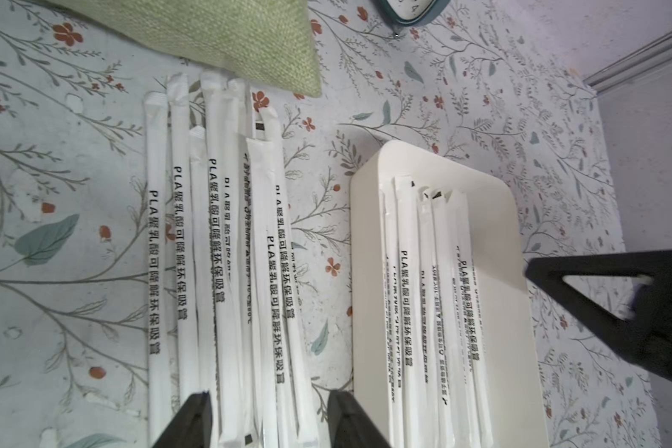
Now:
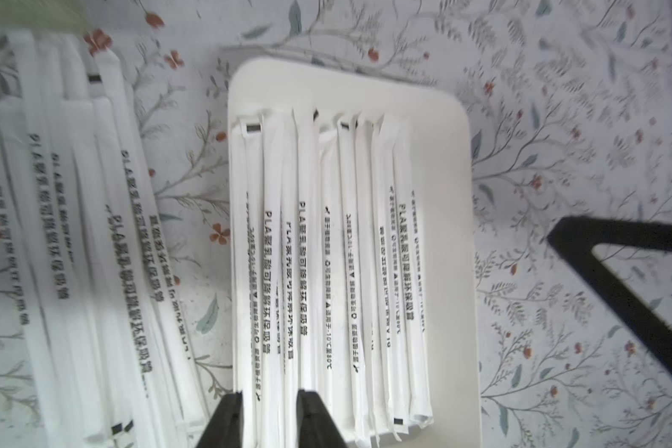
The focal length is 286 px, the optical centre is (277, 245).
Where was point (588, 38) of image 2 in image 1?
[562, 164]
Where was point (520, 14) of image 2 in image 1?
[521, 140]
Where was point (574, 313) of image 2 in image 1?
[577, 381]
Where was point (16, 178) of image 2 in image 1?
[195, 189]
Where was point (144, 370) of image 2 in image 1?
[279, 380]
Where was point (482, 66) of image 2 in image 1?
[501, 170]
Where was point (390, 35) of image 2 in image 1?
[445, 136]
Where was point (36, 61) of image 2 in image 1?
[222, 105]
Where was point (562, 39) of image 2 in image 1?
[546, 162]
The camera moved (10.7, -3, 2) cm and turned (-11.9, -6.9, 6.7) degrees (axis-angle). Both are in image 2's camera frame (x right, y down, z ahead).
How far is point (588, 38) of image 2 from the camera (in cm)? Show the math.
Match in image 1: (562, 164)
Lens distortion: small, but non-square pixels can throw off triangulation
Depth by eye ≈ 32.7 cm
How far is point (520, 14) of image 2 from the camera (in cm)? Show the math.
Match in image 1: (521, 140)
Lens distortion: small, but non-square pixels can throw off triangulation
Depth by eye ≈ 28.8 cm
